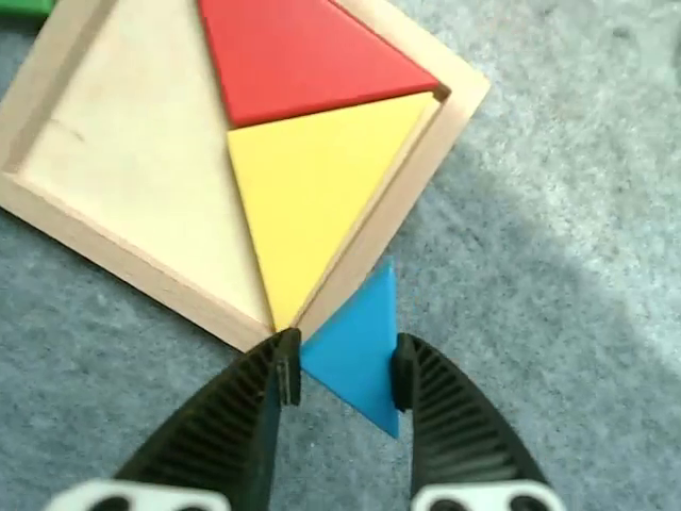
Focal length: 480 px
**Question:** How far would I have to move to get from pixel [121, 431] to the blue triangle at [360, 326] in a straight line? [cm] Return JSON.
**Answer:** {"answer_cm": 10.7}

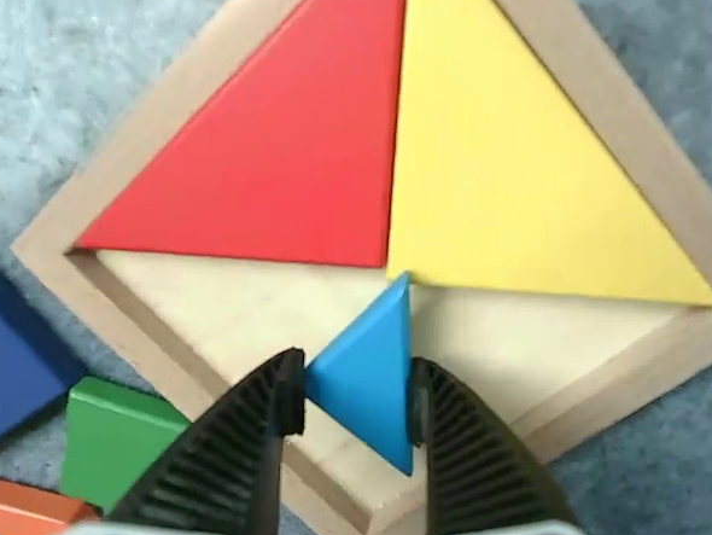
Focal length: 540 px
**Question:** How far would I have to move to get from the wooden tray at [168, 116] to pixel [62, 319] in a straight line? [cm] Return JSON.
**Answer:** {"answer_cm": 6.4}

